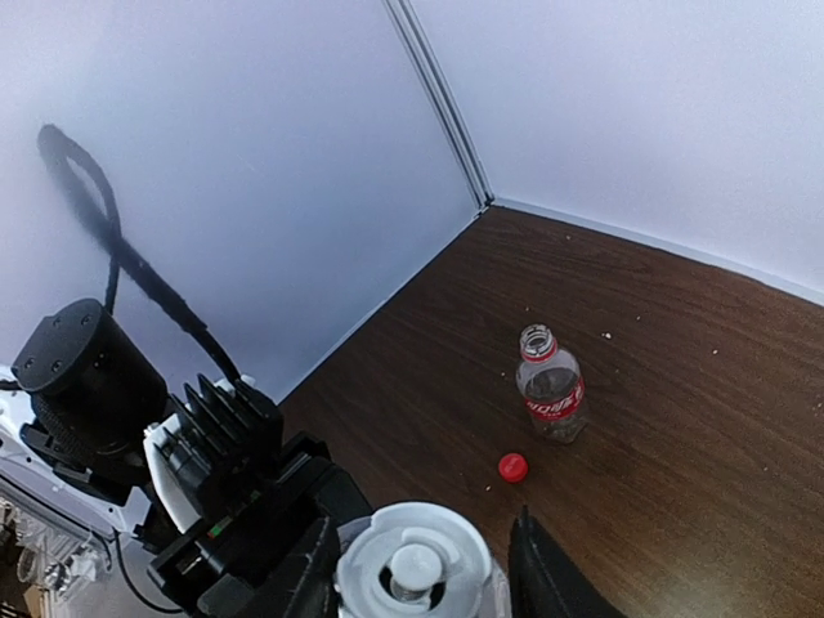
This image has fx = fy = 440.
If you reflected this image in a mirror held along its side edge, would the reflection show the white cap at [413, 559] to the right or left of the small bottle at [550, 386]? Answer: right
To line the white cap at [413, 559] up vertically with the small bottle at [550, 386] in the picture, must the white cap at [413, 559] slide to the left? Answer: no
In a sideways sweep starting at the far right edge of the camera view, does the gripper line up with the red cap at [513, 465] after or before its current spot? Answer: before
